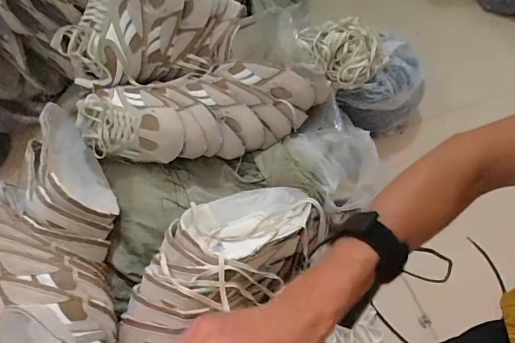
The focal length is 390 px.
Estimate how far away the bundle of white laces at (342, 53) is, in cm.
85.5
